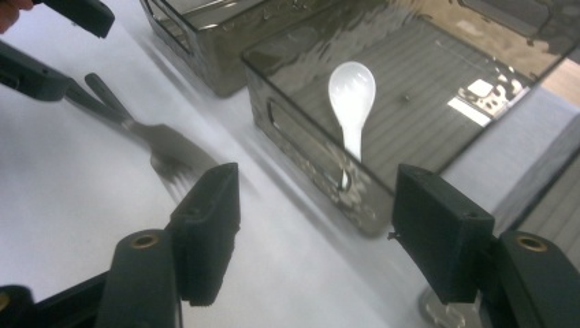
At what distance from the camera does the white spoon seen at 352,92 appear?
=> 0.269 m
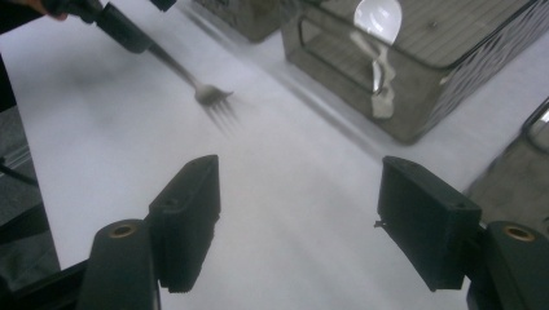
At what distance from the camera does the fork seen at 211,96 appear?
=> 0.268 m
